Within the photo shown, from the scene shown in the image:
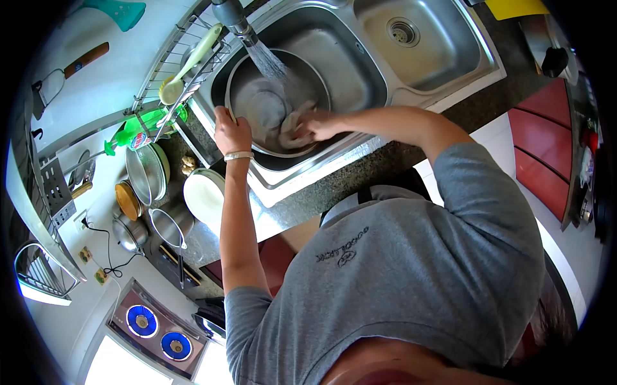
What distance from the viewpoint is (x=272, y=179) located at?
53.0 cm

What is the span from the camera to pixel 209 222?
1.848 ft

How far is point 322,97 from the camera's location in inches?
21.18

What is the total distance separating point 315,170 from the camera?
1.625ft

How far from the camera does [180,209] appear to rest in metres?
0.627

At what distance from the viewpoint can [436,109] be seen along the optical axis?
1.188ft

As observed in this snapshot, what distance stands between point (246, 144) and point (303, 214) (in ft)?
0.935

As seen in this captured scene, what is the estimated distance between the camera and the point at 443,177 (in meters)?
0.207

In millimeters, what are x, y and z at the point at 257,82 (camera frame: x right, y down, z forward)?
(-147, -322, 489)

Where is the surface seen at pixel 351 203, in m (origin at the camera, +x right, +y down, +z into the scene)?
(0.099, 0.022, 0.449)

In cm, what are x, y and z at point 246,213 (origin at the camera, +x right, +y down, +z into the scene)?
(-11.6, 3.6, 35.3)

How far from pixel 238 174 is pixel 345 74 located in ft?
1.383

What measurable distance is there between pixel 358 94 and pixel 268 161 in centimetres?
33.6

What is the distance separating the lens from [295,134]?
52.7 centimetres

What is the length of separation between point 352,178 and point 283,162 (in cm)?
18.2

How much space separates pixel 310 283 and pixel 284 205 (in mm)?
347

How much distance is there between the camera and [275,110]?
542 mm
